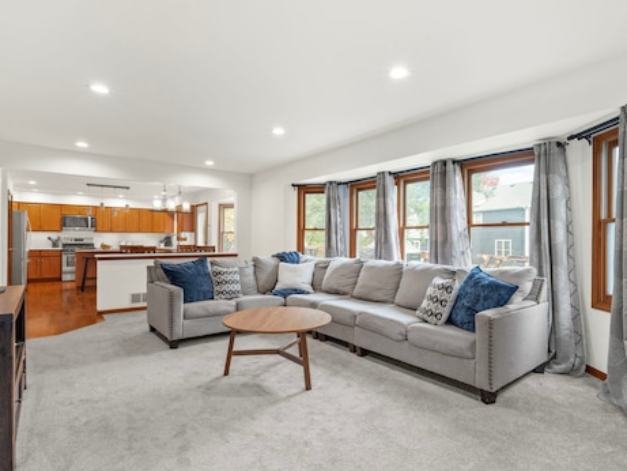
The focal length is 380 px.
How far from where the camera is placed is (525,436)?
84.8 inches

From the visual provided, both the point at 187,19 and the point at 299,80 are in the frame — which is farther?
the point at 299,80

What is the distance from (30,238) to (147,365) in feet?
27.0

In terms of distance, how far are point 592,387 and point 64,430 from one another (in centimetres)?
377

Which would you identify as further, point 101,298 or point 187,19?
point 101,298

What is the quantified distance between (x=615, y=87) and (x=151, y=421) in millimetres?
3874

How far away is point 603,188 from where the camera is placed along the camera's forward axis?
3.16 m

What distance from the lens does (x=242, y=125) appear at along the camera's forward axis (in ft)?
14.6

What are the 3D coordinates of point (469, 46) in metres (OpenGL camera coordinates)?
(1.07, 1.28, -2.54)

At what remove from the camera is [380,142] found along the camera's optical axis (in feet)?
15.7

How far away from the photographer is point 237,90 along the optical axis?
3421mm

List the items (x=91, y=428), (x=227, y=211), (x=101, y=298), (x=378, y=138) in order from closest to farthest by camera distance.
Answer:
(x=91, y=428) < (x=378, y=138) < (x=101, y=298) < (x=227, y=211)

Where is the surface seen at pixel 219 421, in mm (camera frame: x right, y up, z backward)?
(-594, -1189, -2395)

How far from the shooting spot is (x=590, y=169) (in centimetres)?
323

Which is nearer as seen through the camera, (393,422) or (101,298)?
(393,422)

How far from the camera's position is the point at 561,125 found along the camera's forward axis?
3.08 metres

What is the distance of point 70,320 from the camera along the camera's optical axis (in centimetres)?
537

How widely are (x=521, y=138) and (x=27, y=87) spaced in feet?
14.5

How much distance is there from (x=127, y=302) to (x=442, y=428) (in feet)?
17.6

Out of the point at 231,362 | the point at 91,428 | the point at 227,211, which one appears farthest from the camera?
the point at 227,211

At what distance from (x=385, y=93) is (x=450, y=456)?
2864 millimetres

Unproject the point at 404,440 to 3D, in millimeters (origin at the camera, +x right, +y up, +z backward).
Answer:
(535, -1195, -2128)

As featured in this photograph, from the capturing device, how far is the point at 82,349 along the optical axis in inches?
157
